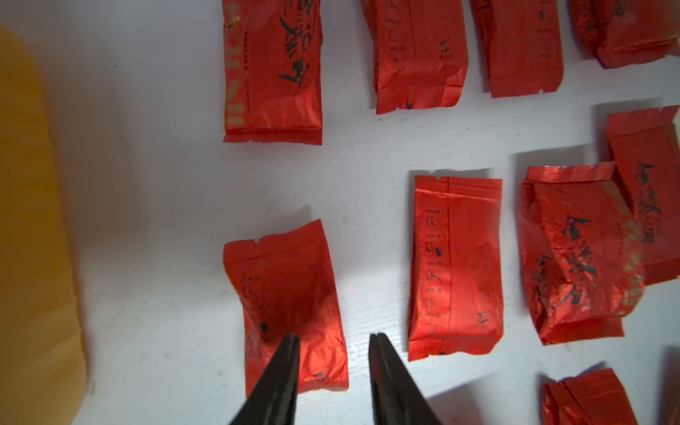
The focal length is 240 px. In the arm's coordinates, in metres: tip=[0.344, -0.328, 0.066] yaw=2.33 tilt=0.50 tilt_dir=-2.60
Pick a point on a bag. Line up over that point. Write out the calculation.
Bag: at (287, 294)
Where the gripper would land: (329, 311)
Error right in the picture: about -0.021 m
Error up in the picture: about 0.009 m
Picture right, in the arm's axes = (cos(yaw), sin(yaw)) = (cos(2.33), sin(2.33)) = (-0.688, 0.725)
Picture up, in the arm's axes = (-sin(yaw), cos(yaw)) = (-0.725, -0.688)
Move = error right * picture right + error up * picture up = -0.021 * (-0.688, 0.725) + 0.009 * (-0.725, -0.688) = (0.008, -0.021) m
New position = tip + move = (0.344, -0.328) + (0.008, -0.021) = (0.352, -0.349) m
Distance to move = sqrt(0.008^2 + (-0.021)^2) = 0.022 m
Lined up before moving (within 0.02 m)? 0.022 >= 0.02, so no
